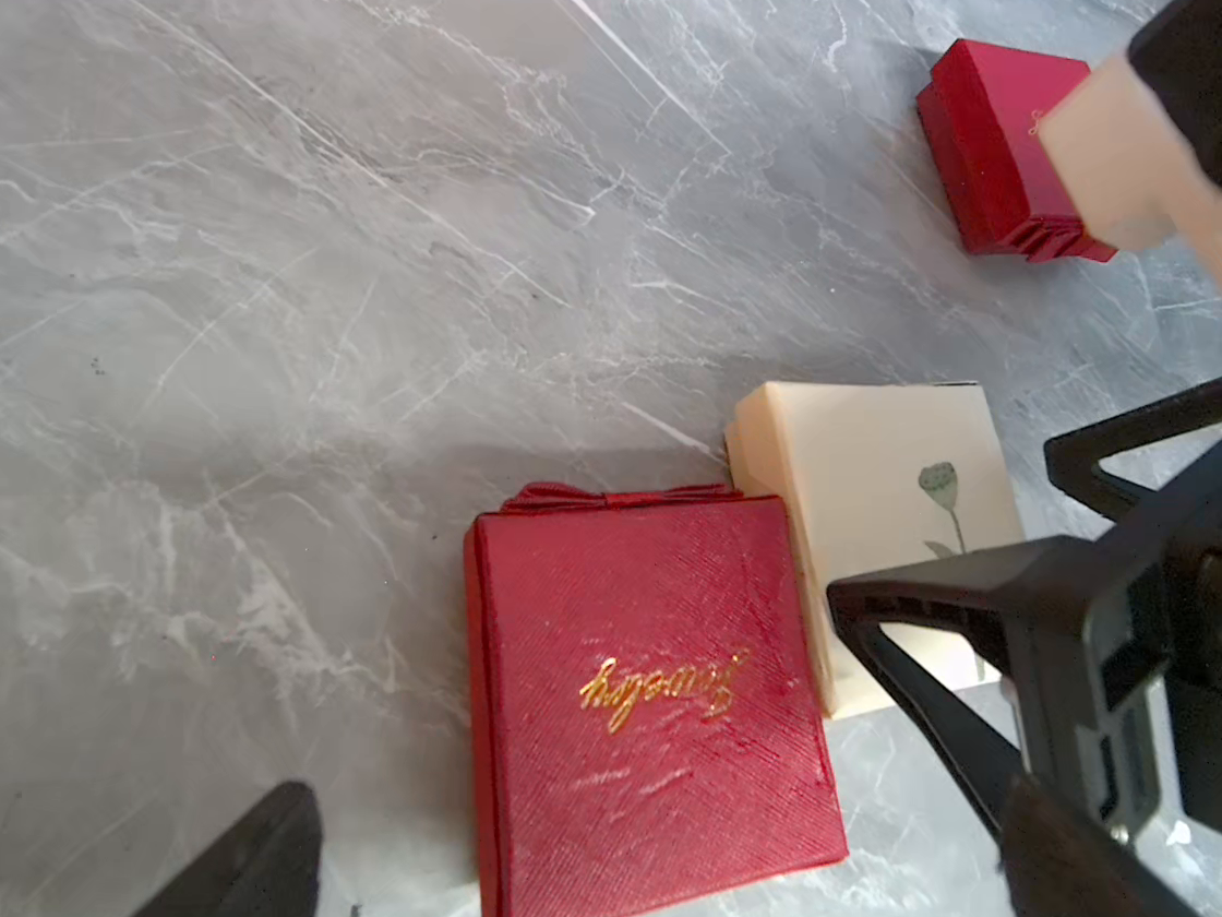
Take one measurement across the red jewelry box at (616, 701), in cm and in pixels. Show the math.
Real size: about 8.5 cm
Edge pixels: (472, 728), (809, 666)
Size in the image = sqrt((809 - 472)^2 + (728 - 666)^2) = 343 px
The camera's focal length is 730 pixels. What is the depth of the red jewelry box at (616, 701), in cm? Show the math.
Depth = focal length * real size / size in the image = 730 * 8.5 / 343 = 18.1 cm
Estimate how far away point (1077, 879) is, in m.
0.08
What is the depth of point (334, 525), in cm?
19.1
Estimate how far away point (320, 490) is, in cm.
19.3
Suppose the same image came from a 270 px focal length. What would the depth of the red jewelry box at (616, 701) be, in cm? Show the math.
Depth = focal length * real size / size in the image = 270 * 8.5 / 343 = 6.7 cm
